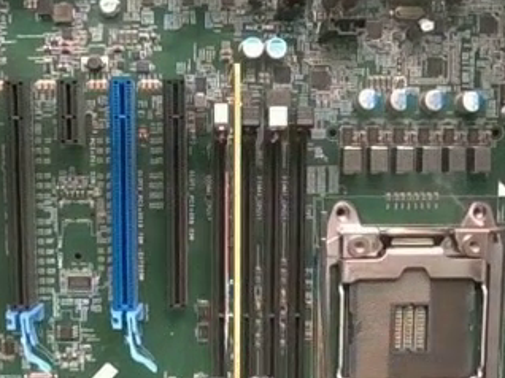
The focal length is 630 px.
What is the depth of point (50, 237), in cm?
25.3
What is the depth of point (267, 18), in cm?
24.7
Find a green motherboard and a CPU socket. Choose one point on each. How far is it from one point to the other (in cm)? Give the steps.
Green motherboard: pixel (34, 57), depth ≈ 24.7 cm
CPU socket: pixel (408, 343), depth ≈ 25.6 cm
Offset across the image ≈ 19.0 cm
Depth offset = 25.6 - 24.7 = 0.9 cm
Distance = sqrt(offset across the image^2 + depth offset^2) = sqrt(19.0^2 + 0.9^2) = 19.0 cm
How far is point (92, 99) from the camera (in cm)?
24.9
